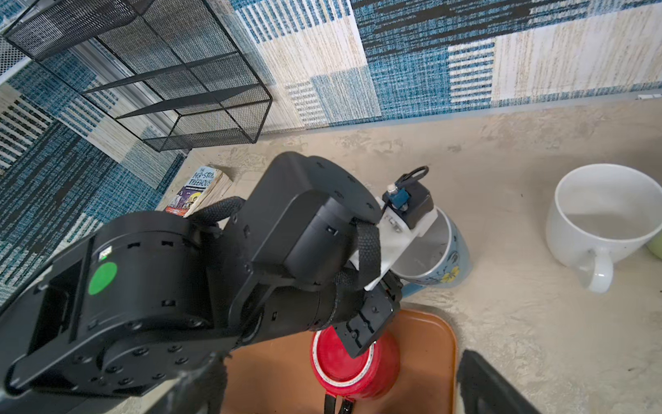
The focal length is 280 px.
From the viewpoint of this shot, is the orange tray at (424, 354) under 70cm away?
Yes.

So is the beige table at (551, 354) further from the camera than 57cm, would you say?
No.

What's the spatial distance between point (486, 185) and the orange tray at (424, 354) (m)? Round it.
About 0.25m, straight-line.

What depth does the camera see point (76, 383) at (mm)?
That's 135mm.

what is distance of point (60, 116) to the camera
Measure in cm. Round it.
Roughly 65cm.

